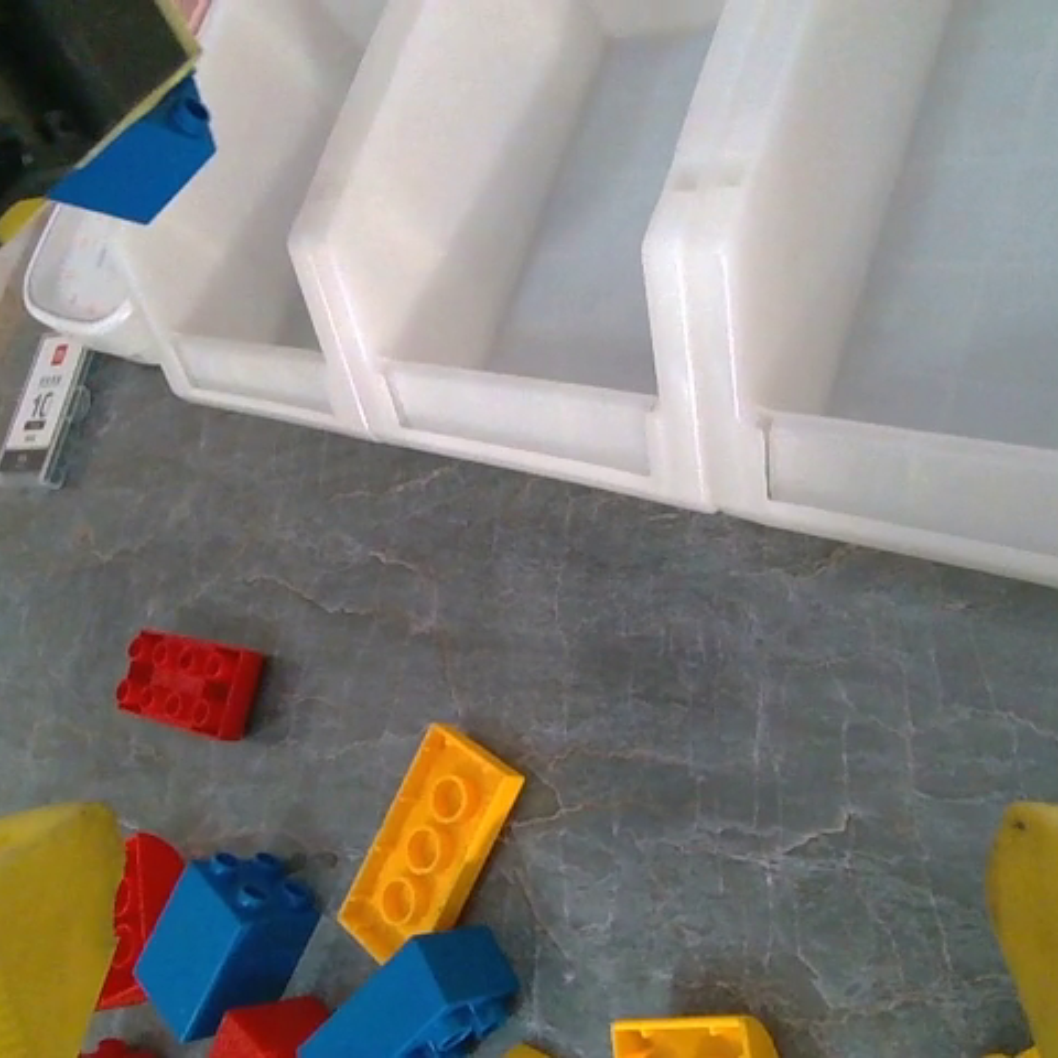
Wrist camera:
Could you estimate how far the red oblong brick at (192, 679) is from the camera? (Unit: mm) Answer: 305 mm
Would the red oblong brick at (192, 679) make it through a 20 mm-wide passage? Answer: Nope
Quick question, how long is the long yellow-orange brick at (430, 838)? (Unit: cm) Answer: 6.6 cm
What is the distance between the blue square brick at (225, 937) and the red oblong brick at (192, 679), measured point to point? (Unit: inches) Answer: 3.7 in
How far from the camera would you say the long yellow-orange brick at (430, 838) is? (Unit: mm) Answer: 246 mm
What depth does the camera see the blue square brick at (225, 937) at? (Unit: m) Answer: 0.245 m
